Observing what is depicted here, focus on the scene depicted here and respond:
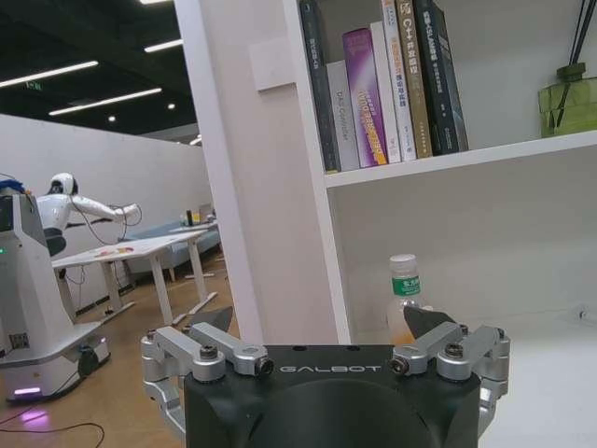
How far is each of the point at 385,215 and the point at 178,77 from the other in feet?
21.68

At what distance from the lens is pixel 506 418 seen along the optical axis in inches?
18.57

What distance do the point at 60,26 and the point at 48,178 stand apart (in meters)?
2.31

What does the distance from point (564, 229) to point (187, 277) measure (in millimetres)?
4936

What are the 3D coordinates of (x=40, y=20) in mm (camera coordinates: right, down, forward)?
(-3265, -2622, 4600)

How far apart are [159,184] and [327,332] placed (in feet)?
18.84

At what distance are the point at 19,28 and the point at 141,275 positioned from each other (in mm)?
3768

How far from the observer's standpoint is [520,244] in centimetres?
72.7

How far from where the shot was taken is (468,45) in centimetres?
68.0

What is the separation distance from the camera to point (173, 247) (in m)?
5.05

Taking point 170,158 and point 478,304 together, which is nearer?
point 478,304

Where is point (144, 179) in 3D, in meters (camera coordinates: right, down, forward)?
(-2.385, -0.746, 5.608)

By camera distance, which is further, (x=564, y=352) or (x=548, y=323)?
(x=548, y=323)

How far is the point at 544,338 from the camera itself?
64.5cm

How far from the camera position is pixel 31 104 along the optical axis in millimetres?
5551

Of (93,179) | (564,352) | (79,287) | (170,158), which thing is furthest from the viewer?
(170,158)

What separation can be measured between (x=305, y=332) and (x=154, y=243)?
9.854 feet

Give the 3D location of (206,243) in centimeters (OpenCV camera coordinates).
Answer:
(-145.2, 23.0, 572.2)

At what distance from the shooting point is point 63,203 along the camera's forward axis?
104.16 inches

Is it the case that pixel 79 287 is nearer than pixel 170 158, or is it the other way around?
pixel 79 287

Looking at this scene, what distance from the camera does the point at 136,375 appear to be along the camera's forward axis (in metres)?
2.44

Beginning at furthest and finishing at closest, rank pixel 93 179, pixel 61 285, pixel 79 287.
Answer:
pixel 93 179 → pixel 79 287 → pixel 61 285

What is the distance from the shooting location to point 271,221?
2.602 feet
